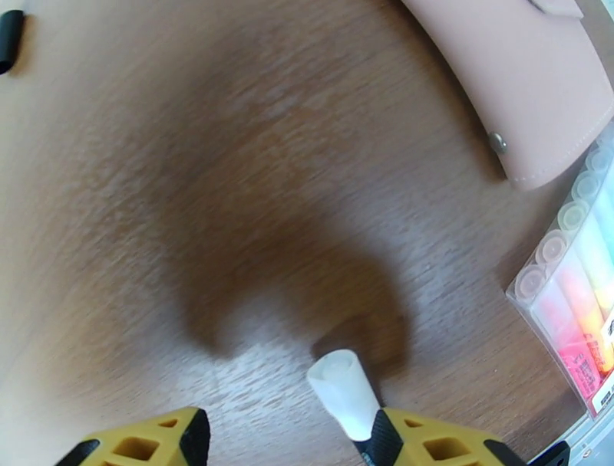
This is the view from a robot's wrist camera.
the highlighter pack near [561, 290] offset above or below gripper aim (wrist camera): 36 millimetres up
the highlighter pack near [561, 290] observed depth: 83 millimetres
